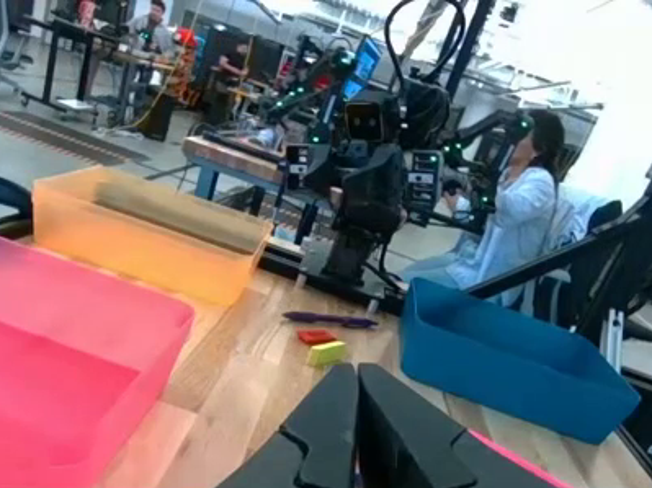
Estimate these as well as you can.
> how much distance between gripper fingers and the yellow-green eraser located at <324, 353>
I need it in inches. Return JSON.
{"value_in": 17.2}
